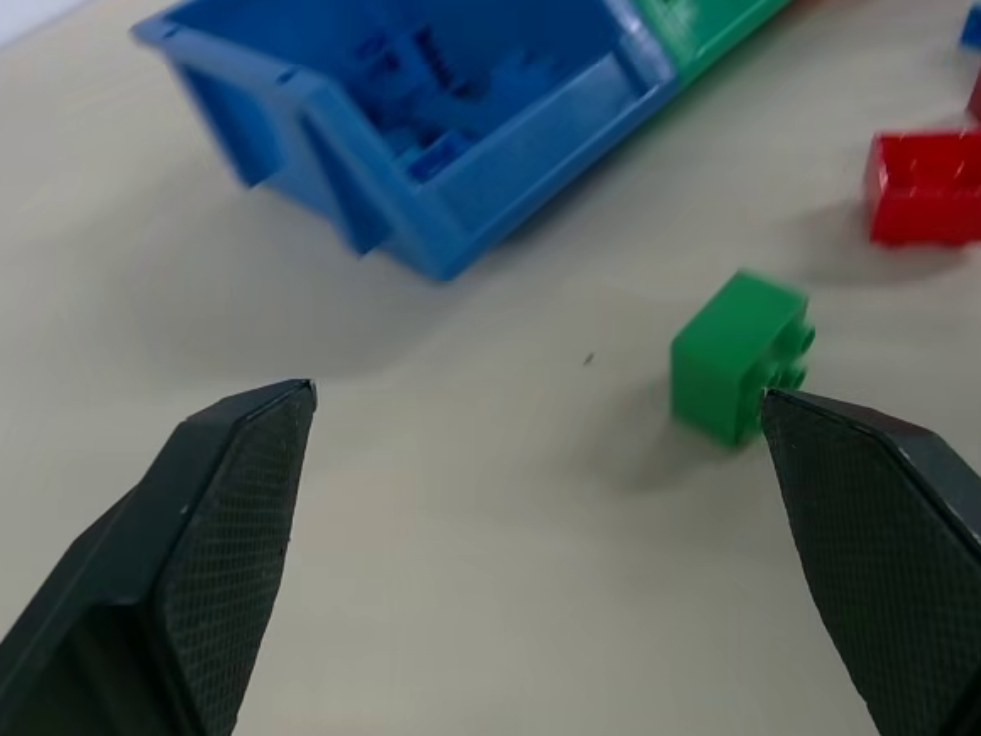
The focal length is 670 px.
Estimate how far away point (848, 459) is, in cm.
8.0
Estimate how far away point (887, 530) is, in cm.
7.2
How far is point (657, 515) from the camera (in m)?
0.163
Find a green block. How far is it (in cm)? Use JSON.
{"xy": [741, 357], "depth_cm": 15.9}
